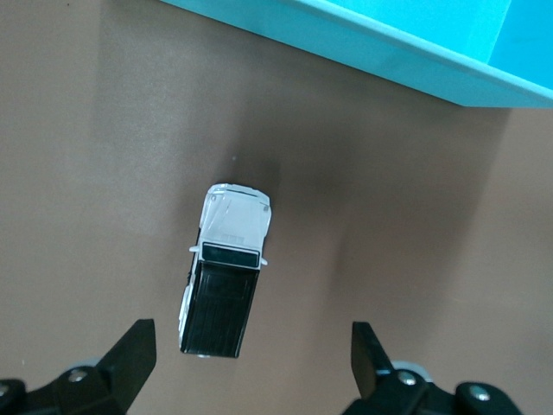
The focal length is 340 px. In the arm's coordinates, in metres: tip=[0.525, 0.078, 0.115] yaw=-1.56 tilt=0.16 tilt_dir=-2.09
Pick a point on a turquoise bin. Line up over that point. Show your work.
Turquoise bin: at (502, 35)
Where the gripper would land: (247, 275)
Error right in the image ≈ 0.217 m
Error up in the image ≈ 0.174 m
Image right, in the arm's axes = (cos(yaw), sin(yaw)) = (cos(-1.56), sin(-1.56)) = (0.011, -1.000)
Image up, in the arm's axes = (-sin(yaw), cos(yaw)) = (1.000, 0.011)
Move = error right × image right + error up × image up = 0.217 × (0.011, -1.000) + 0.174 × (1.000, 0.011) = (0.176, -0.215) m
New position = tip + move = (0.525, 0.078) + (0.176, -0.215) = (0.701, -0.137) m
Distance to move = √(0.176² + (-0.215)²) = 0.278 m
Lined up before moving (within 0.02 m)? 0.278 ≥ 0.02, so no
